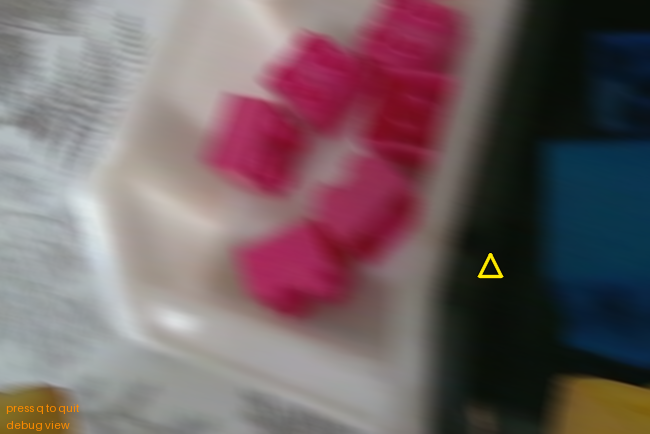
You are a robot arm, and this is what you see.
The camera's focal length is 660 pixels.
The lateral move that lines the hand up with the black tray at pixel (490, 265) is 1.8 inches to the right.
